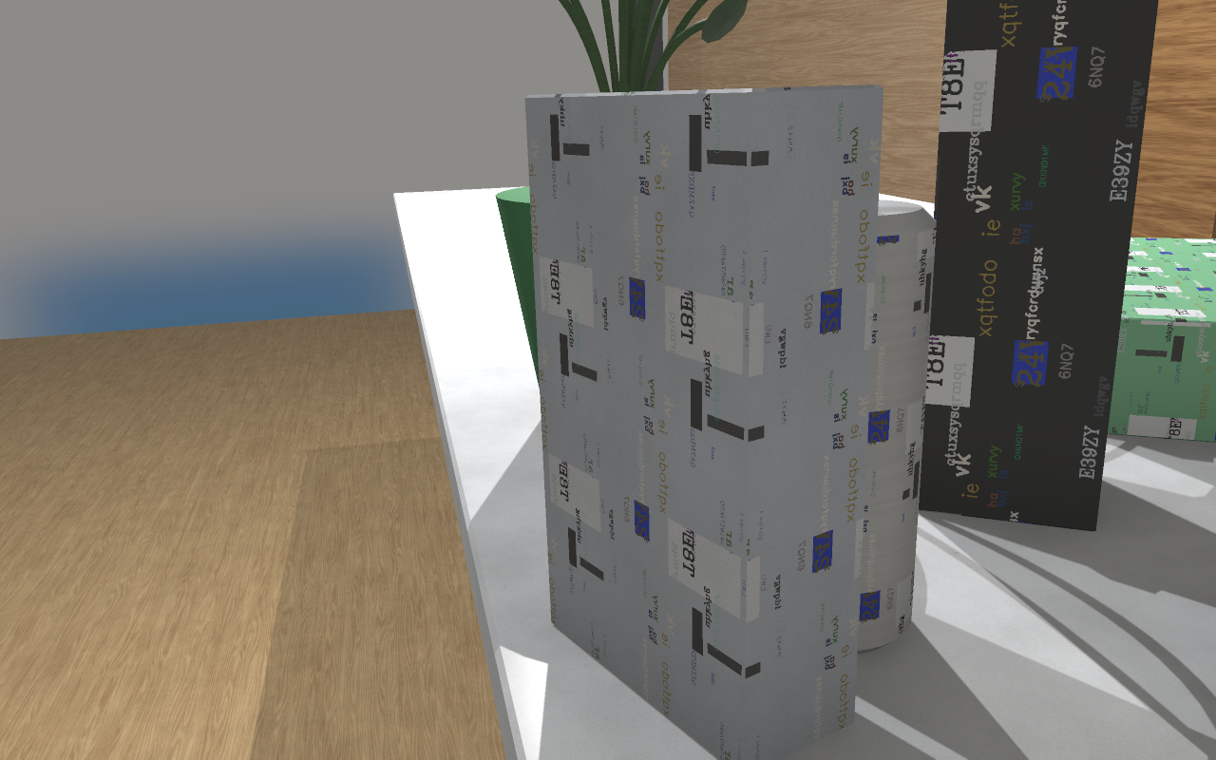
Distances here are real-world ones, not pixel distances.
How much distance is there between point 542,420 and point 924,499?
0.594 ft

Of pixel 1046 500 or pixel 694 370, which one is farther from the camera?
pixel 1046 500

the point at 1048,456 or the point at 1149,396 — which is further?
the point at 1149,396

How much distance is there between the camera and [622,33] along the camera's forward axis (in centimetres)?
44.6

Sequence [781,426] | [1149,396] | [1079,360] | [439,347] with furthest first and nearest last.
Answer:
1. [439,347]
2. [1149,396]
3. [1079,360]
4. [781,426]

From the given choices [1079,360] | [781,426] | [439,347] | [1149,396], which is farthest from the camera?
[439,347]

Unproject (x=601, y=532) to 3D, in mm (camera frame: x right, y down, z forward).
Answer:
(-2, 44, 288)

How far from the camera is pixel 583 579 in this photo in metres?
0.303

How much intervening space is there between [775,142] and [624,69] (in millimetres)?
271

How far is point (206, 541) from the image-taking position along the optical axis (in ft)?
7.755

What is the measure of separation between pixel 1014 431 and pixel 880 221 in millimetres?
156

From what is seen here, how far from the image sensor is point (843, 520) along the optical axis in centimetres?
24.9

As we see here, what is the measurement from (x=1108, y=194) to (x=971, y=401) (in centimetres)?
8.9

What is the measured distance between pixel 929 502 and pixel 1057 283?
0.100 m

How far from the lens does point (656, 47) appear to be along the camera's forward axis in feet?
7.955

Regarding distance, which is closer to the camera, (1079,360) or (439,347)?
(1079,360)

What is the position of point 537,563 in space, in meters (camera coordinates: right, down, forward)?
(-0.026, 0.069, 0.370)

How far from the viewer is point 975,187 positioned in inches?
14.33

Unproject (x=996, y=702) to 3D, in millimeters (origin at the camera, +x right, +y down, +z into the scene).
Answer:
(109, 91, 279)

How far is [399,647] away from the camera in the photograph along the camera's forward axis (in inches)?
74.19

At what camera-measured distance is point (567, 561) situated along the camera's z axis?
309 mm

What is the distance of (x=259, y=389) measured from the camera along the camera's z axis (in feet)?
11.861

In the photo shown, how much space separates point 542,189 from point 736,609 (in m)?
0.127
